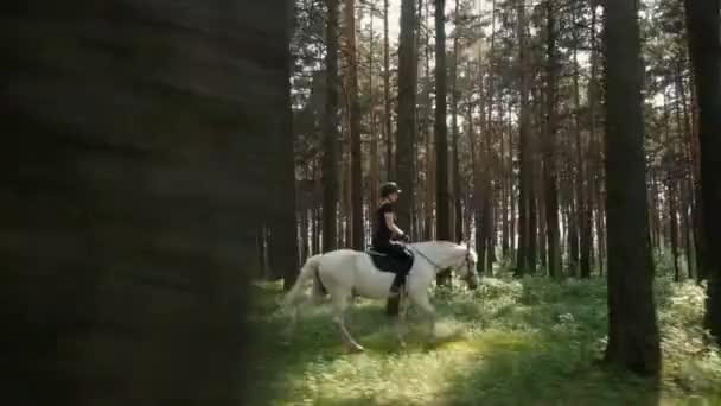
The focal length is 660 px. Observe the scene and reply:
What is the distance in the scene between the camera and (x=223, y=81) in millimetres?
894

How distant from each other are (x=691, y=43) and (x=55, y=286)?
1217cm

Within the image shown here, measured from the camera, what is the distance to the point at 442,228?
1922 centimetres

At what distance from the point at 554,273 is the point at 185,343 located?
26706 mm

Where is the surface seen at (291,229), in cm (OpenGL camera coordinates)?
(-11, -4, -102)

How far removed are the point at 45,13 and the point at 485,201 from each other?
3505 cm

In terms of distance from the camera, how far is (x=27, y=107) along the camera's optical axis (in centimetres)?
77

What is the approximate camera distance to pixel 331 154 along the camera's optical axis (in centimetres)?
1928

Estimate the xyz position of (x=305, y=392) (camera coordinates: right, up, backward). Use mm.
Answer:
(-542, -1860, -6508)

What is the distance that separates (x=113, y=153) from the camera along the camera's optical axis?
80cm

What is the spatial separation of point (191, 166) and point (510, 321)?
43.8ft

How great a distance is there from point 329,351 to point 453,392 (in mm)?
3099

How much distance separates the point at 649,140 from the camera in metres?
33.8

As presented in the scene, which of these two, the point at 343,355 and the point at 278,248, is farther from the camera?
the point at 343,355

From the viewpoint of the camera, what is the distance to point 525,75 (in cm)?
2769

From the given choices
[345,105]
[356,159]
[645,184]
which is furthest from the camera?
[345,105]

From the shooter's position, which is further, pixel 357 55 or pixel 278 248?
pixel 357 55

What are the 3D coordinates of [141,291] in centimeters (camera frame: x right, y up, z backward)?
(-27, -11, -81)

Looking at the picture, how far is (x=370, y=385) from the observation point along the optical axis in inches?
292

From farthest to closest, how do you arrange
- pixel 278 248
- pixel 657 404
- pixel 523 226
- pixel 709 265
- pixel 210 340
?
pixel 523 226
pixel 709 265
pixel 657 404
pixel 278 248
pixel 210 340

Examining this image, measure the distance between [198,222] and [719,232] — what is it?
11.5 metres

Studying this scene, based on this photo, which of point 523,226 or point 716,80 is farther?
point 523,226

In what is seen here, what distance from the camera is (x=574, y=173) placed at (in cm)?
3691
